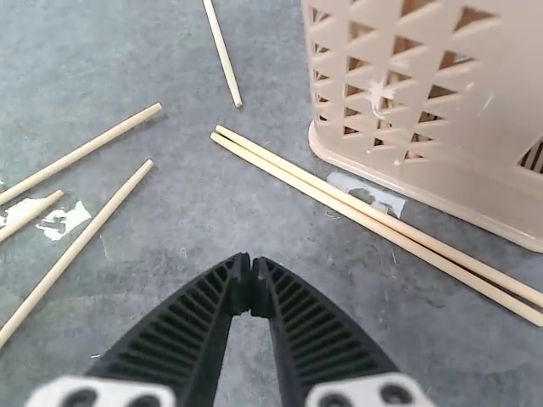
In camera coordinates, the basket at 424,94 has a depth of 13.7 cm.
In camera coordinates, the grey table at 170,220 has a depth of 22.0 cm.
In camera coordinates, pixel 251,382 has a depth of 18.3 cm.
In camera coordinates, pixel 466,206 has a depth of 19.0 cm.
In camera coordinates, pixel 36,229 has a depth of 23.0 cm.
